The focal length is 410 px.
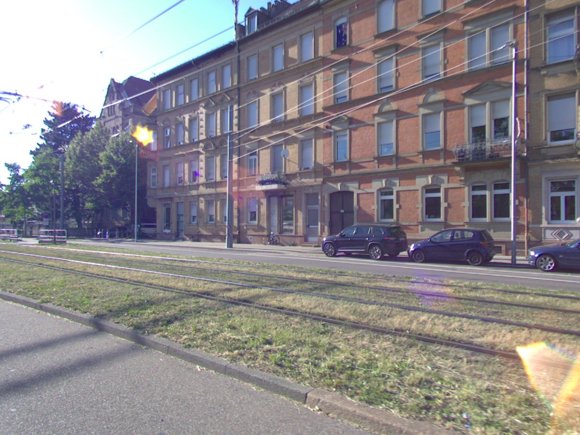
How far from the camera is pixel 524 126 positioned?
64.1 feet

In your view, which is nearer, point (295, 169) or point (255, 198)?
point (295, 169)

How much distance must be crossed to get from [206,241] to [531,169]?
24.9 meters

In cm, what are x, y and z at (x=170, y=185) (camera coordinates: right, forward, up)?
(-1165, 3946, 300)

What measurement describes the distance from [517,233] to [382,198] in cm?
752

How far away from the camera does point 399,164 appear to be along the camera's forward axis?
2368 cm

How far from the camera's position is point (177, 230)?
3894cm

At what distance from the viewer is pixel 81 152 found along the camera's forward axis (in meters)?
50.1

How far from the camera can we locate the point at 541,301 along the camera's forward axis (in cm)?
722

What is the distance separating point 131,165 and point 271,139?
67.4ft

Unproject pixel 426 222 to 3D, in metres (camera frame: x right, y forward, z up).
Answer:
(7.55, 22.80, -0.28)

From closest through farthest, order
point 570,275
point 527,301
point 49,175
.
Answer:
point 527,301, point 570,275, point 49,175

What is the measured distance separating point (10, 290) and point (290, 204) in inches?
862

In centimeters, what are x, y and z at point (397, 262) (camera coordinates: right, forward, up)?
(497, 1906, -206)

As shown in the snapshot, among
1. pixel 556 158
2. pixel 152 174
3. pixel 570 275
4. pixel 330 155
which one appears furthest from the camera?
pixel 152 174

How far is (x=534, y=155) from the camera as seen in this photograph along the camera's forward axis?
1923 centimetres

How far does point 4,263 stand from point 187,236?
2260 cm

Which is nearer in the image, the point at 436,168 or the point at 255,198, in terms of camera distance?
the point at 436,168

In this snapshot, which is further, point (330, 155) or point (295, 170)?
point (295, 170)

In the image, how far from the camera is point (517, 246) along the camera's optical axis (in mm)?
19606

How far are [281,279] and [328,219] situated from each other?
672 inches

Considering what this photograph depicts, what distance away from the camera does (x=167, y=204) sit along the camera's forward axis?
39.8 m

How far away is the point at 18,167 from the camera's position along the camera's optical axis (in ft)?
184
